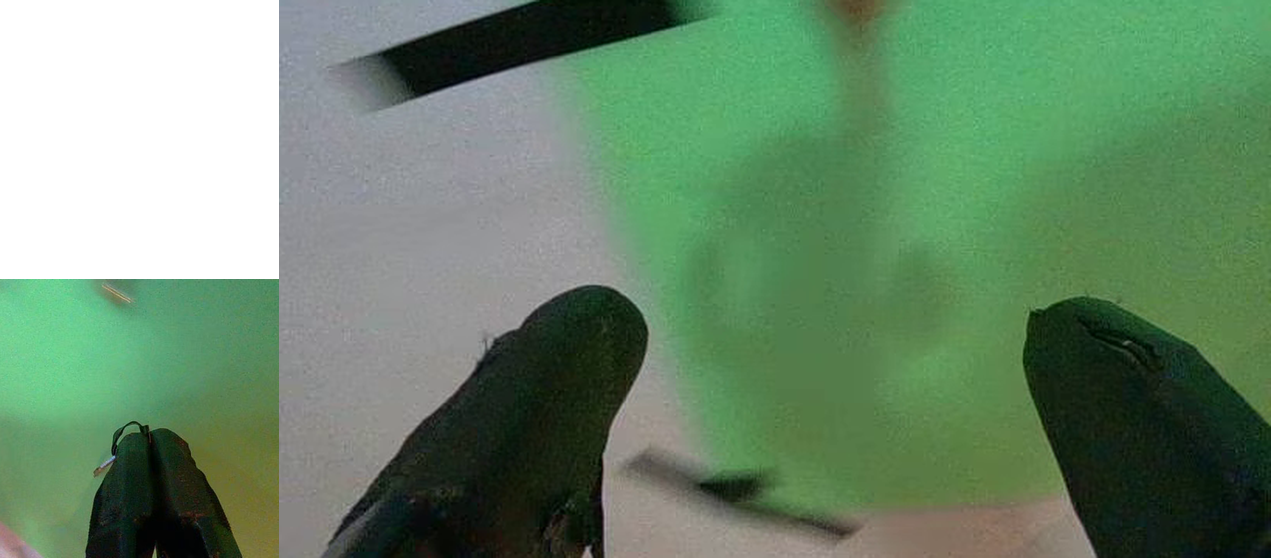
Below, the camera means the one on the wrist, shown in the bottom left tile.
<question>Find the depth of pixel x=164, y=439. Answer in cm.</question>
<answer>roughly 9 cm</answer>
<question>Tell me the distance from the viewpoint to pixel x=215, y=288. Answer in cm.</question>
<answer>roughly 8 cm</answer>
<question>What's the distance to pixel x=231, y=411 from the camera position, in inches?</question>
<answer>roughly 4 in</answer>
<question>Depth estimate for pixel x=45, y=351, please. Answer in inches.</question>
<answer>roughly 5 in</answer>
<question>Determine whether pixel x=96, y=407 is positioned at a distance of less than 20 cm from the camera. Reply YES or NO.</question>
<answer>YES</answer>
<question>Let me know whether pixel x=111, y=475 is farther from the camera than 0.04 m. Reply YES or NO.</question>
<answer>YES</answer>
